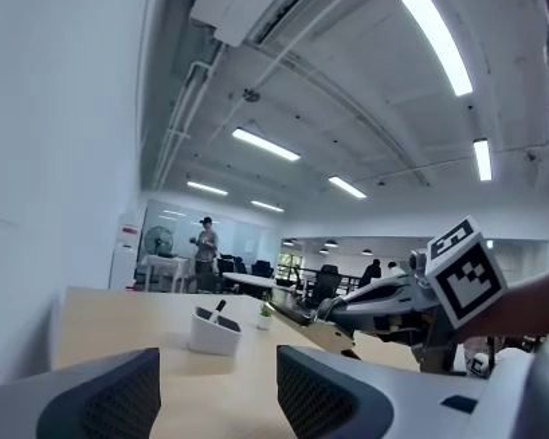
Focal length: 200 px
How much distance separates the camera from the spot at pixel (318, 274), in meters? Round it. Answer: 4.07 meters
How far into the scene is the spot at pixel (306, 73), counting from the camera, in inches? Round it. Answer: 96 inches
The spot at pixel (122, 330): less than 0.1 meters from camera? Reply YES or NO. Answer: NO
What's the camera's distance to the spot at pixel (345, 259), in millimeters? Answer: 5868 millimeters
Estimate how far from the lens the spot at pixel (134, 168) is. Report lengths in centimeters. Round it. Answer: 276 centimeters
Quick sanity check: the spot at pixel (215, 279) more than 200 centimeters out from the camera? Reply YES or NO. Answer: YES
